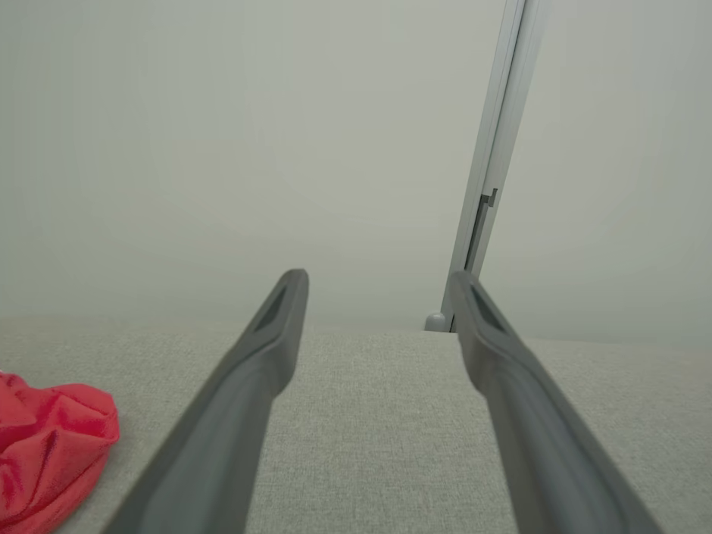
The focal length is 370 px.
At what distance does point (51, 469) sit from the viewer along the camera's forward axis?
20.5 centimetres

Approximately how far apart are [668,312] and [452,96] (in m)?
0.666

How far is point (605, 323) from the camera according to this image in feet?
2.471

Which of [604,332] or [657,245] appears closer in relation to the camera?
[657,245]

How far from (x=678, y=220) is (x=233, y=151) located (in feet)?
2.759

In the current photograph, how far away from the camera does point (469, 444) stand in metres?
0.277

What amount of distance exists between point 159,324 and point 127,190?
0.334 m

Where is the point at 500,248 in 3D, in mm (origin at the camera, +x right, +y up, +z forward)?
(277, 36, 688)

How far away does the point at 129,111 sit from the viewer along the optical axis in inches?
23.44

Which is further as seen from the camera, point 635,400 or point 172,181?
point 172,181

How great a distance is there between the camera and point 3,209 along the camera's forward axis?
65.4 cm

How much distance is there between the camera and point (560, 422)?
0.060 m

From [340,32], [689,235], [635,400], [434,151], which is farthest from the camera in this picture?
[689,235]

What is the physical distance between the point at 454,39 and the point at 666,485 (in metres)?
0.604

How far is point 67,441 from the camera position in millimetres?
213

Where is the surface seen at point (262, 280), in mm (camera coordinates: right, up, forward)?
(-171, -25, 706)

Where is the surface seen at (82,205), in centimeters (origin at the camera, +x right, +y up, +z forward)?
(-46.0, 10.4, 65.2)

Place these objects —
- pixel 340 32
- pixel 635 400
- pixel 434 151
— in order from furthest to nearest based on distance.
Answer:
1. pixel 434 151
2. pixel 340 32
3. pixel 635 400

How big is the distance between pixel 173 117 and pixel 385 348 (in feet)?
1.625

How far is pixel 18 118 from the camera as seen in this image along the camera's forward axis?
59.8 centimetres

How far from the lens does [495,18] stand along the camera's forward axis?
53.9 cm

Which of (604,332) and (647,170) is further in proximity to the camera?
(604,332)

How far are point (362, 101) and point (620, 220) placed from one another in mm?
536
